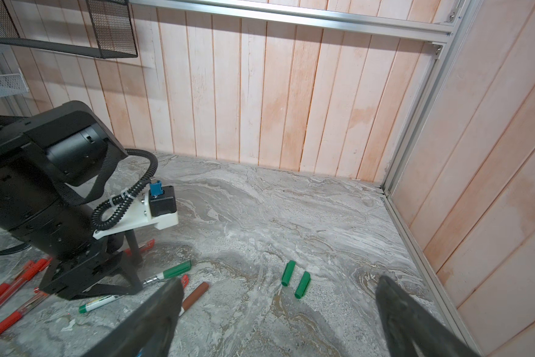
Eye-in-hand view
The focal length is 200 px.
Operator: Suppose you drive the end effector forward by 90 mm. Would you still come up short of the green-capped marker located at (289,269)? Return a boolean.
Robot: true
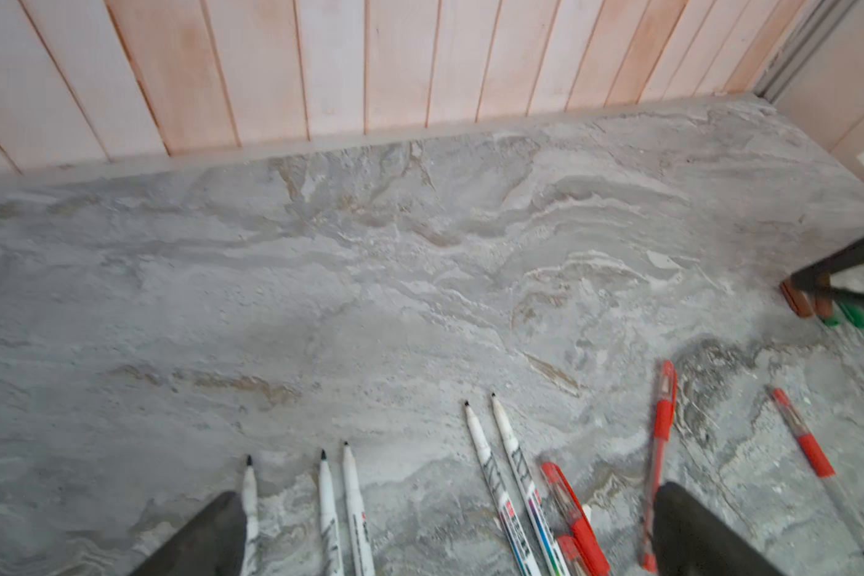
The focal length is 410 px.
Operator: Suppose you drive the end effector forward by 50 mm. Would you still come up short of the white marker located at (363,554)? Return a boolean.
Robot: true
